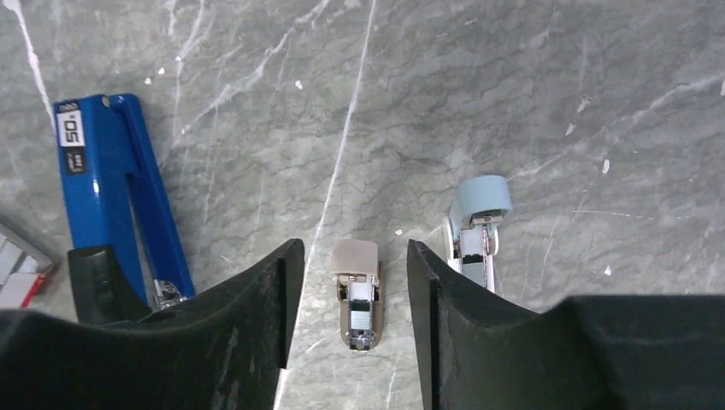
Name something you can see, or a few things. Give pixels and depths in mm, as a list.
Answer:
- stapler [120,183]: 212 mm
- box [19,267]: 252 mm

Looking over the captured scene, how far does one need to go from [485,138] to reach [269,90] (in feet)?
0.432

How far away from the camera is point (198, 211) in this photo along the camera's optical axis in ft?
0.793

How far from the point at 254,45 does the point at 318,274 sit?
0.147m

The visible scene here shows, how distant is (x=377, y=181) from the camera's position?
0.753 feet

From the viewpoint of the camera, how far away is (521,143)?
0.219 metres

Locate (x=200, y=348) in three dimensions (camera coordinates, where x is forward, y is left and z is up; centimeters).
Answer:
(6.0, 2.8, -2.4)

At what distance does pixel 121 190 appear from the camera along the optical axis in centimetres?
21.2

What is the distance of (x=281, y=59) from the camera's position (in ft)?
0.713

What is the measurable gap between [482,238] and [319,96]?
0.416 feet

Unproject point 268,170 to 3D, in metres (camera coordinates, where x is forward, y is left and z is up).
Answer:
(0.233, 0.063, 0.021)

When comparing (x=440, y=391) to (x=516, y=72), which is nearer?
(x=440, y=391)

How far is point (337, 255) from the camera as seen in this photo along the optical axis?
0.172 metres

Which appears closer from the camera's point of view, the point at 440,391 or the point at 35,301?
the point at 440,391

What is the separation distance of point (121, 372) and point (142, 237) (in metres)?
0.227

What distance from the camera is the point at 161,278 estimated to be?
0.807 ft

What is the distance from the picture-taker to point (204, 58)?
0.220 metres

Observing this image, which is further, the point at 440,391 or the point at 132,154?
the point at 132,154
